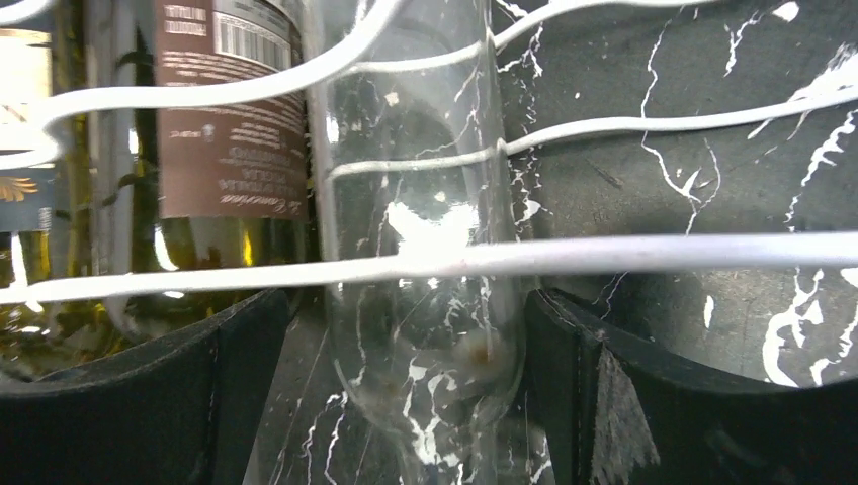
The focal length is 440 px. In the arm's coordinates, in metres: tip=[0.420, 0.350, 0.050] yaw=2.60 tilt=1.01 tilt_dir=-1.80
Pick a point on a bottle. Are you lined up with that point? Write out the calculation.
Bottle: pixel (58, 335)
Where the gripper would land if lowered vertically: (406, 298)
Offset right in the picture ≈ -0.153 m
Offset up in the picture ≈ -0.017 m
Picture right, in the arm's axes = (cos(yaw), sin(yaw)) = (cos(2.60), sin(2.60)) = (-0.857, 0.516)
Picture up, in the arm's axes = (-sin(yaw), cos(yaw)) = (-0.516, -0.857)
Move = offset right × picture right + offset up × picture up = -0.153 × (-0.857, 0.516) + (-0.017) × (-0.516, -0.857) = (0.140, -0.064) m
New position = tip + move = (0.420, 0.350) + (0.140, -0.064) = (0.560, 0.286) m
Length of the move = √(0.140² + (-0.064)²) = 0.154 m
Lined up (within 0.02 m)? 0.154 ≥ 0.02, so no
